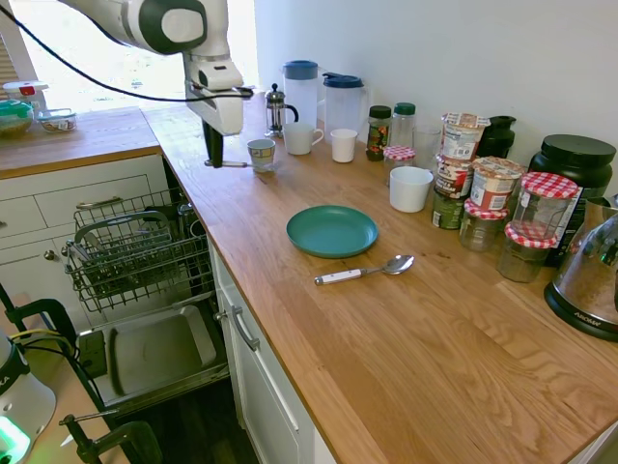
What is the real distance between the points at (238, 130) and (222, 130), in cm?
2.8
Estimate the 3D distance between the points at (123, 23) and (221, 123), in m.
0.199
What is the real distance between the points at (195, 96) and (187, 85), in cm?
4.2
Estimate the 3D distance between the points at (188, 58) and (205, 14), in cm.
8.0
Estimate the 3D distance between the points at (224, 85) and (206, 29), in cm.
8.7
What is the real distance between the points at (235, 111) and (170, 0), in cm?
18.2
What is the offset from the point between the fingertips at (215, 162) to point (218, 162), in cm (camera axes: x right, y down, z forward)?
0.8, 0.2, -1.0
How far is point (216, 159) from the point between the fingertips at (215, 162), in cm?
1.9
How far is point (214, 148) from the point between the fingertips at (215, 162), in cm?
4.5
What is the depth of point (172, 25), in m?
0.558
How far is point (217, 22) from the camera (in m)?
0.621
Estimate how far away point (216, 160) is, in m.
0.778
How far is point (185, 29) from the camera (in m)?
0.574
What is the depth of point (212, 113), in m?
0.681
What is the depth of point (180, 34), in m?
0.571
